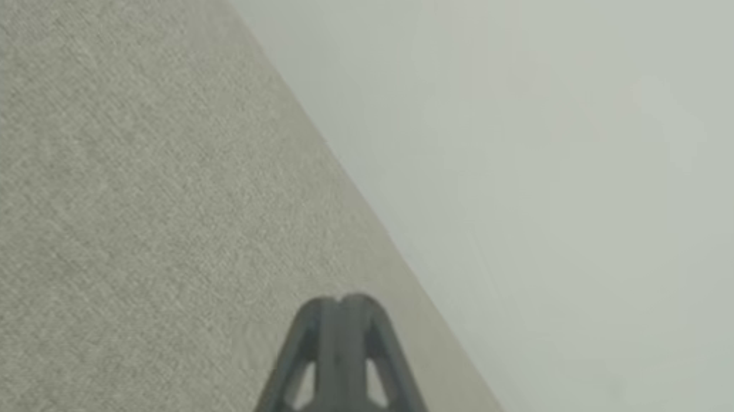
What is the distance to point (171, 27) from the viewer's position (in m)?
0.328

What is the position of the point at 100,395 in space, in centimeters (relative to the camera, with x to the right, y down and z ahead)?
(-7.8, 5.6, 20.0)

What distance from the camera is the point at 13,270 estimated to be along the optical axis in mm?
193

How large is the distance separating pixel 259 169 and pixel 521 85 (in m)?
0.349

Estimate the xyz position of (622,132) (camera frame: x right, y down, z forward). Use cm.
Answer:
(23.0, -6.6, 63.1)

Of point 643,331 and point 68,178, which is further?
point 643,331

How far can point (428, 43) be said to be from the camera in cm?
61.0

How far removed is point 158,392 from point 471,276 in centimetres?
53.8

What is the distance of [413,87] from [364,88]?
0.043 metres

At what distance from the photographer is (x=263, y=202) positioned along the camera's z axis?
0.326 meters

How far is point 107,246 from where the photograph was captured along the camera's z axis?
0.227 meters

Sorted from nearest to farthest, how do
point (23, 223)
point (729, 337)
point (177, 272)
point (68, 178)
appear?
1. point (23, 223)
2. point (68, 178)
3. point (177, 272)
4. point (729, 337)

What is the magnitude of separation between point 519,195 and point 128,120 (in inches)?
18.57

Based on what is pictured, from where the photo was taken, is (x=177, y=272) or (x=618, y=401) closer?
(x=177, y=272)

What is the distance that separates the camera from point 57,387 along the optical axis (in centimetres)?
18.9

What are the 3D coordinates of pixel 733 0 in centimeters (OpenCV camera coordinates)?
(29.4, -16.5, 56.5)

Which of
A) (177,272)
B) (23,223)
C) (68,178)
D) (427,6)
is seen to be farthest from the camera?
(427,6)

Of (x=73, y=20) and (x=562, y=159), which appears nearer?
(x=73, y=20)

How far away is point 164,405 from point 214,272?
6.4cm

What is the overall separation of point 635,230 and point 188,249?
53.0 cm

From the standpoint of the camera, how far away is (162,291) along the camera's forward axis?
0.789ft

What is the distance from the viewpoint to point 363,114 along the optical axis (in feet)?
2.128

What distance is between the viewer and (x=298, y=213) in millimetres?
354
